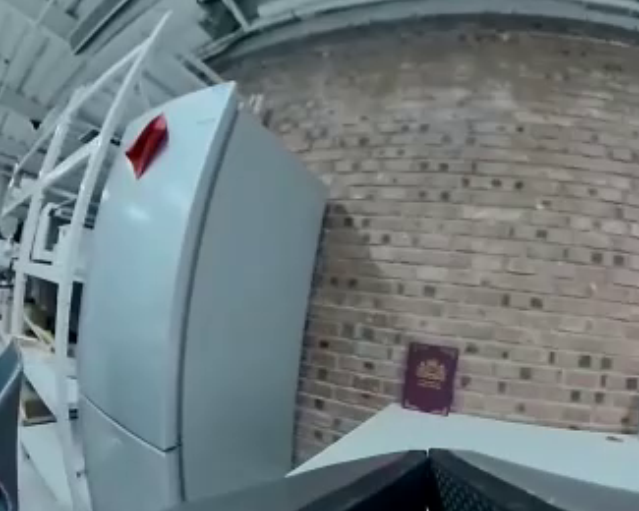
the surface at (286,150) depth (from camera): 0.953 m.
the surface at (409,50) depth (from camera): 1.288 m.
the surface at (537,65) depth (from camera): 0.955 m.
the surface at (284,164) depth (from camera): 0.956 m.
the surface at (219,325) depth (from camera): 0.772 m.
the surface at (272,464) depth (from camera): 0.920 m.
